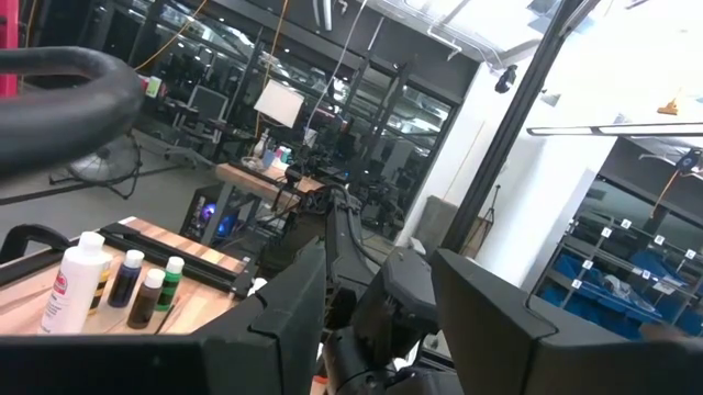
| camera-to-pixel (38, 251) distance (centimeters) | 65 |
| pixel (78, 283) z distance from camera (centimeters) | 48 |
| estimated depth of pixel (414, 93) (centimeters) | 504 |
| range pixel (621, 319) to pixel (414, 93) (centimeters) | 407 |
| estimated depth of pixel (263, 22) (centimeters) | 469 |
